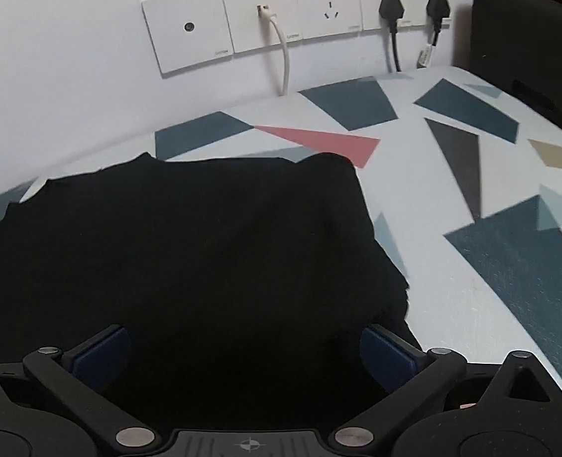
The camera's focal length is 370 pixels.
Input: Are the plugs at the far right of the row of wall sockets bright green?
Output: No, they are black.
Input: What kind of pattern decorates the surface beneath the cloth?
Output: Scattered geometric shapes
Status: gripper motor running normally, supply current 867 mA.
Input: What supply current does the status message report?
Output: The reported supply current is 867 mA.
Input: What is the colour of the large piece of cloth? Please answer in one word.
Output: Black
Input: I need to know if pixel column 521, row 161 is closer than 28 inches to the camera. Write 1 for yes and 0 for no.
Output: 1
